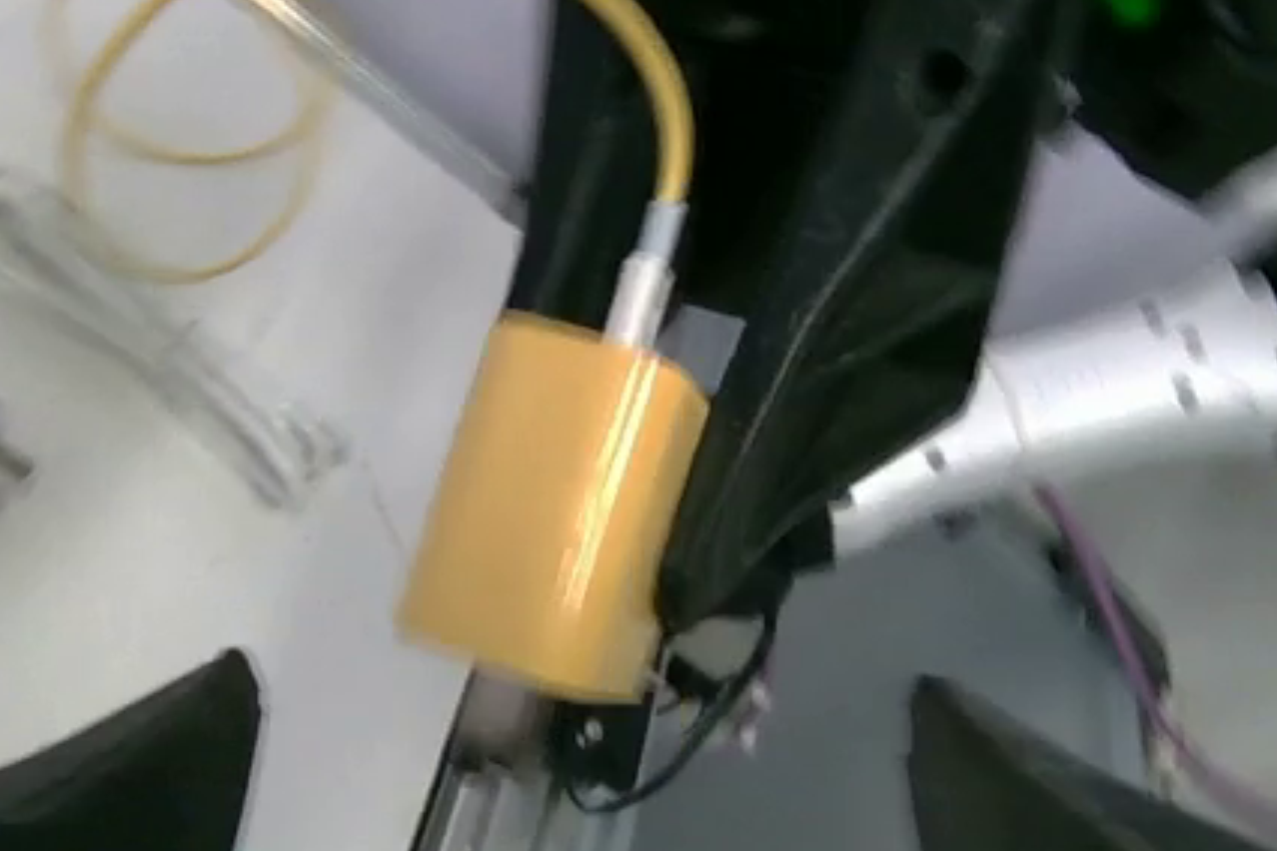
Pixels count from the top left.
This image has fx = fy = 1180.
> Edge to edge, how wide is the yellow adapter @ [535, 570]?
3.0 centimetres.
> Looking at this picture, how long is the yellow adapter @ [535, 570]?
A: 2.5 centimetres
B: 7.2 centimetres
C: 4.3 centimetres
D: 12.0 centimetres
C
